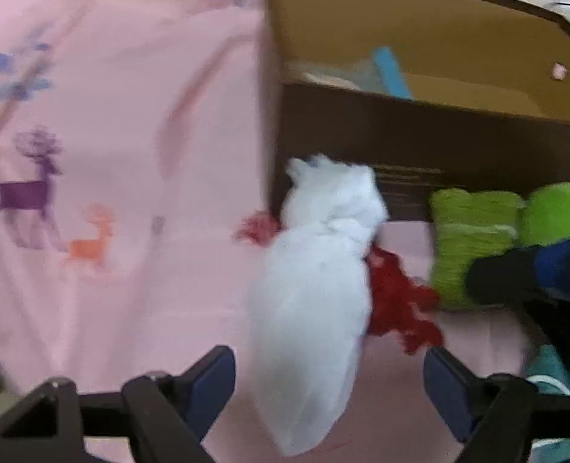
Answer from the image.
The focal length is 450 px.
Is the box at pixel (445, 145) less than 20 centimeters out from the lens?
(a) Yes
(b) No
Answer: (b) No
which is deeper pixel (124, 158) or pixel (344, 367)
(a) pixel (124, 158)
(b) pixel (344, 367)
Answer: (a) pixel (124, 158)
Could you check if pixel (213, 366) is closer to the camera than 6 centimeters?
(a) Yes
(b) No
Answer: (b) No
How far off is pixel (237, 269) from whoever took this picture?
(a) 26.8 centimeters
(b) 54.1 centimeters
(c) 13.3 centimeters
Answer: (a) 26.8 centimeters
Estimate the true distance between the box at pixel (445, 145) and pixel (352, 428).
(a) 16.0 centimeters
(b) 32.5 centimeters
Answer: (a) 16.0 centimeters
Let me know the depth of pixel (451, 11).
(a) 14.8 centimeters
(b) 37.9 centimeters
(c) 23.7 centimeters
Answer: (b) 37.9 centimeters
